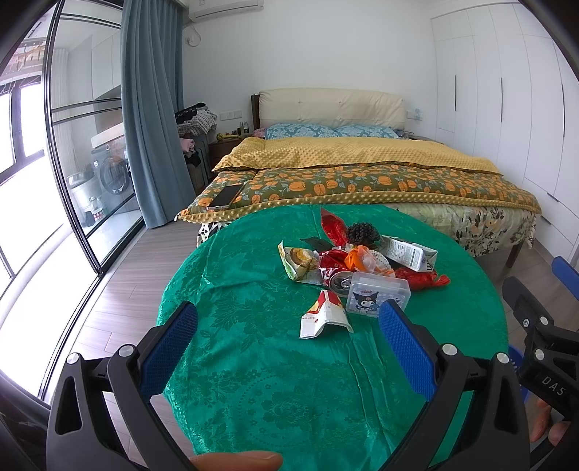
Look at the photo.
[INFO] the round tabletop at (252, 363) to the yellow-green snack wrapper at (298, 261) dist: 17.7 cm
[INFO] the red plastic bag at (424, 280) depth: 33.0 cm
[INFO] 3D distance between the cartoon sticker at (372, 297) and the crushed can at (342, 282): 6.0 cm
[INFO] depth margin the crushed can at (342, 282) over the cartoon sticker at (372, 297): 4.7 cm
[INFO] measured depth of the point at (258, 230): 54.1 cm
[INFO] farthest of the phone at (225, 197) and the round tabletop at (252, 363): The phone
